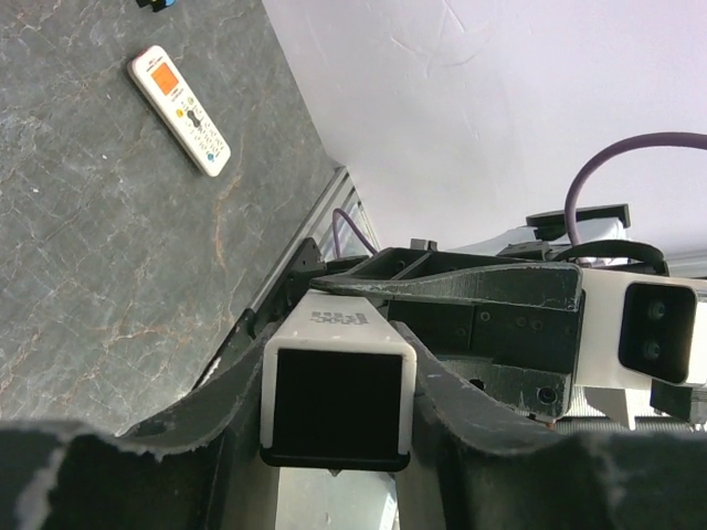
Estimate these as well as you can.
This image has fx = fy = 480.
viewer distance to the surface at (150,83) (centimeters): 43.5
camera depth of the surface at (315,203) (centimeters): 73.6
deeper of the surface at (632,294) and the surface at (556,148): surface at (556,148)
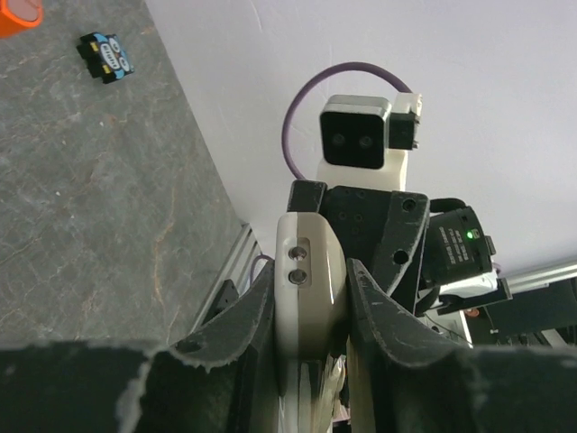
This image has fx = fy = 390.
viewer distance to the surface at (537,170) (centimeters): 72.6
camera depth of the surface at (544,220) (centimeters): 76.3
deeper of the surface at (214,291) and the surface at (562,208): surface at (562,208)
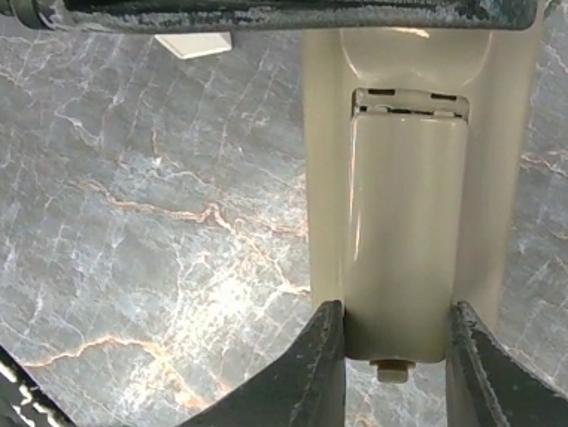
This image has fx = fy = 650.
viewer distance to the surface at (442,332) (centimeters): 13.4
camera depth of the surface at (541,130) (centimeters): 26.4
deeper of the surface at (501,424) and the surface at (222,18): surface at (222,18)
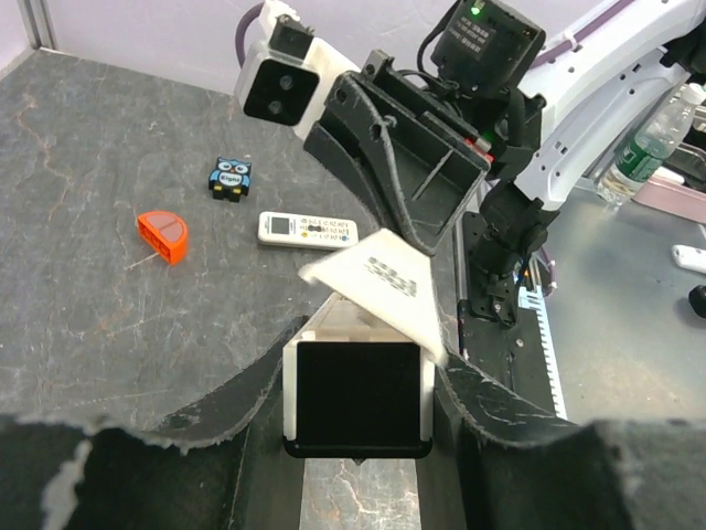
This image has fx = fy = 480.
viewer distance to the surface at (705,115) (centimeters): 120.8
camera depth of the surface at (357,110) (centimeters): 26.8
deeper of the surface at (301,73) and the surface at (389,399): surface at (301,73)
